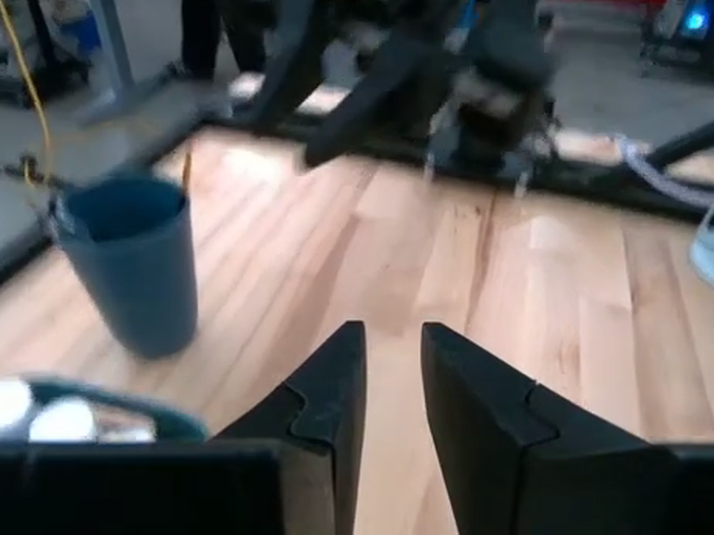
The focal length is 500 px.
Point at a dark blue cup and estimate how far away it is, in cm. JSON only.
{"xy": [133, 265], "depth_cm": 30.6}
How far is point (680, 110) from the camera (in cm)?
282.4
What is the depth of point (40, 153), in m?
2.24
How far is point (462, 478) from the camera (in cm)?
8.0
